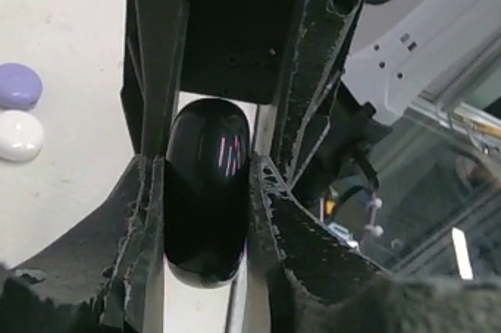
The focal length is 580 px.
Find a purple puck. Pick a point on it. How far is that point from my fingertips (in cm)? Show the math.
Where the fingertips would meet: pixel (209, 168), depth ≈ 14.9 cm
Purple puck: pixel (13, 85), depth ≈ 52.8 cm
Ahead = object depth - fingertip depth = 52.8 - 14.9 = 37.9 cm
Right of the fingertips ≈ -17.9 cm
Down from the fingertips ≈ -2.9 cm
Total distance = √(ahead² + right² + down²) = √(37.9² + (-17.9)² + (-2.9)²) = 42.0 cm
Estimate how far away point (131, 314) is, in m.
0.071
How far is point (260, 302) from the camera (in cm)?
8.9
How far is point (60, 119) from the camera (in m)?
0.550
